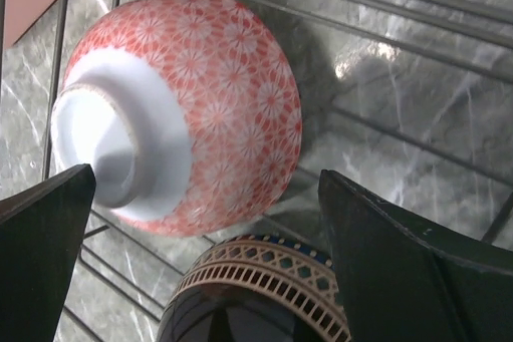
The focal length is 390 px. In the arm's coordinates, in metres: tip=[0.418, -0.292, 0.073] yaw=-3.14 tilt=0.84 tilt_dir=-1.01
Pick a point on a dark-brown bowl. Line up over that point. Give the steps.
Dark-brown bowl: at (253, 319)
Spot straight below the gripper: (205, 176)
Offset right in the image ≈ 0.022 m
Offset up in the image ≈ -0.051 m
Image right, in the arm's axes = (cos(yaw), sin(yaw)) = (cos(-3.14), sin(-3.14)) = (-1.000, -0.002)
Image up, in the arm's axes = (-sin(yaw), cos(yaw)) = (0.002, -1.000)
Move = offset right · image right + offset up · image up = 0.022 · (-1.000, -0.002) + (-0.051) · (0.002, -1.000) = (-0.022, 0.051) m
Goal = tip + move = (0.418, -0.292) + (-0.022, 0.051) = (0.396, -0.241) m
Distance to move = √((-0.022)² + 0.051²) = 0.056 m
Lined up before moving (within 0.02 m)? 0.056 ≥ 0.02, so no
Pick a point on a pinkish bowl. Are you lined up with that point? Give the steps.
Pinkish bowl: at (204, 97)
Spot straight below the gripper: (205, 176)
Offset right in the image ≈ 0.007 m
Offset up in the image ≈ 0.032 m
Image right, in the arm's axes = (cos(yaw), sin(yaw)) = (cos(-3.14), sin(-3.14)) = (-1.000, -0.002)
Image up, in the arm's axes = (-sin(yaw), cos(yaw)) = (0.002, -1.000)
Move = offset right · image right + offset up · image up = 0.007 · (-1.000, -0.002) + 0.032 · (0.002, -1.000) = (-0.007, -0.032) m
Goal = tip + move = (0.418, -0.292) + (-0.007, -0.032) = (0.411, -0.324) m
Distance to move = √((-0.007)² + (-0.032)²) = 0.033 m
Lined up (within 0.02 m)? 0.033 ≥ 0.02, so no
